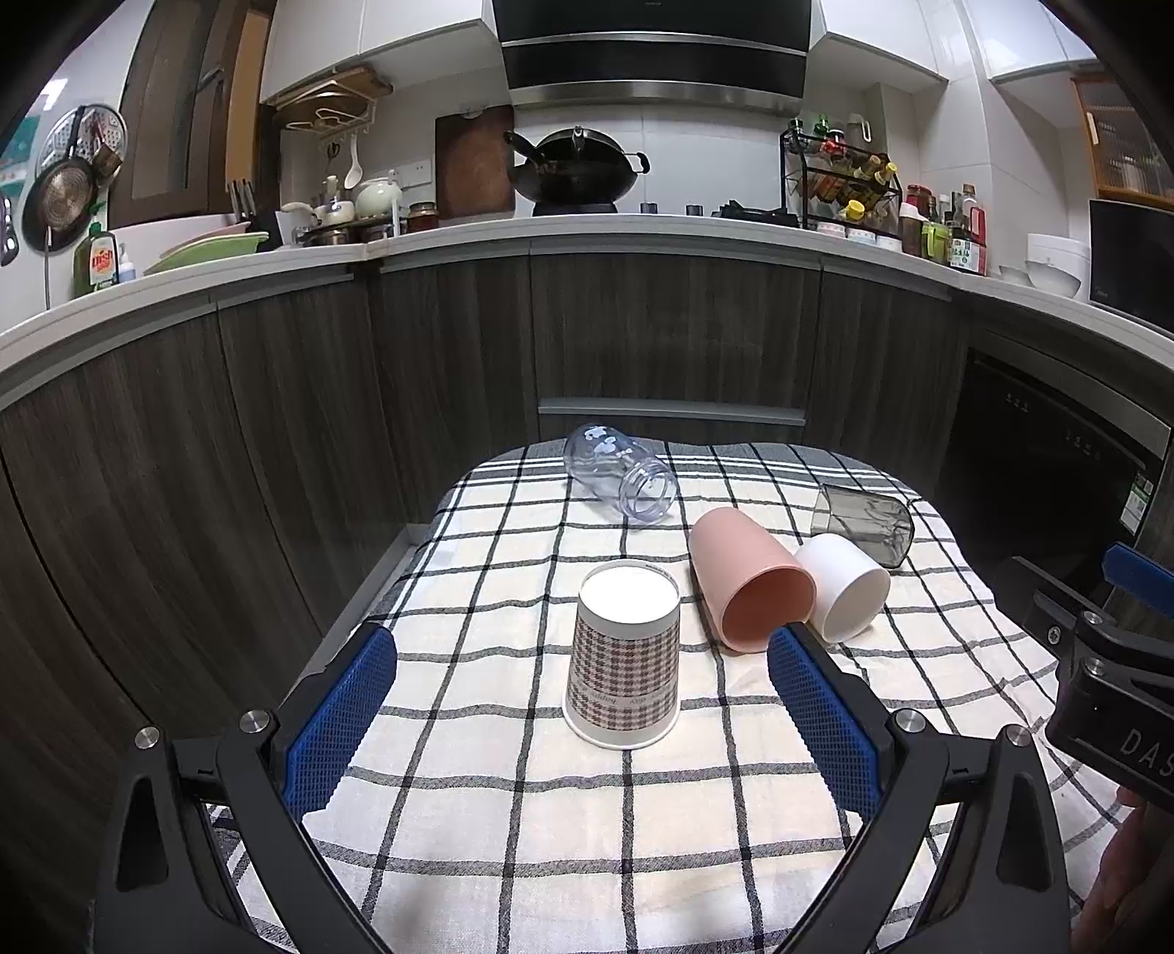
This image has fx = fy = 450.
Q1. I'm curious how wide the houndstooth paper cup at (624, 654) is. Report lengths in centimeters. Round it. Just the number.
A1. 6

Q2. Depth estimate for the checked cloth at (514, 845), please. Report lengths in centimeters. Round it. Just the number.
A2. 17

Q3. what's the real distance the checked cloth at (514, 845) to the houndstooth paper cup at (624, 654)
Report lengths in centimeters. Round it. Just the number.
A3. 11

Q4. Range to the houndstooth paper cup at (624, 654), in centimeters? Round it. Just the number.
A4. 20

